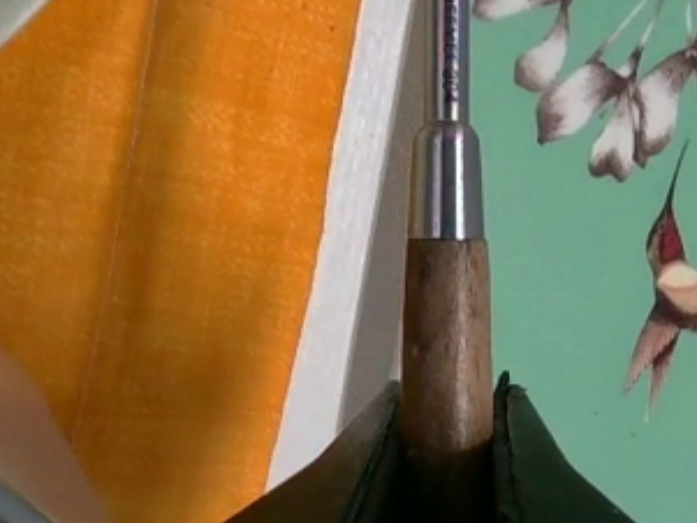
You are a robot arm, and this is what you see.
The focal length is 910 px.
Need depth of pixel (501, 156) from the camera. Report lengths in centimetres. Number only.
23.6
In this picture, how far from the camera is pixel (621, 332) (centimetres)? Number only.
26.2
Depth order question: does the point seen at (443, 179) come after pixel (100, 98) going away from the camera?
nope
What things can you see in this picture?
A wooden-handled metal utensil, orange fabric, a white edge, a green printed surface, dark gripper fingers
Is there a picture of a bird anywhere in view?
Yes, on the right.
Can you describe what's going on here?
A dark gripper is at the wooden handle of a metal utensil, seen close up. To the left is orange fabric beside a white edge, and to the right is a green surface printed with pale flowers and a bird. Something pale and blurry pokes in at the lower left.
